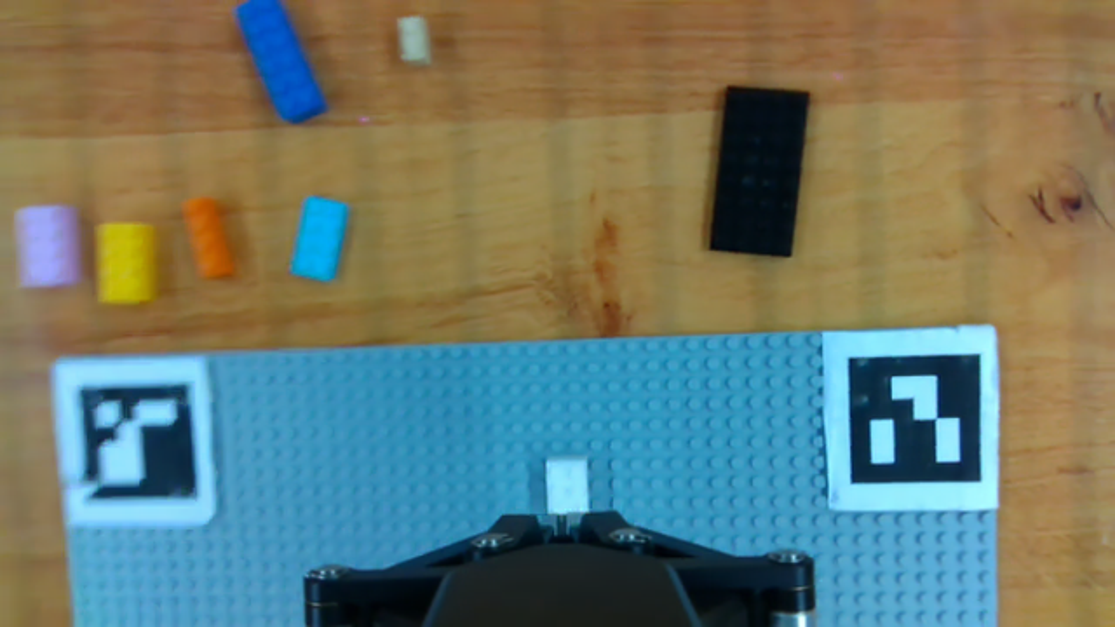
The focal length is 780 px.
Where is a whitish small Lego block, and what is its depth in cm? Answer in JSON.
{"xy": [415, 40], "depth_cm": 30.6}
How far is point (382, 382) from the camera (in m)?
0.325
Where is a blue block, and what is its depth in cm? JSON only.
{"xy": [284, 68], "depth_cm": 31.1}
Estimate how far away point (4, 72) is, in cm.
32.8
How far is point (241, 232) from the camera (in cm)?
32.7
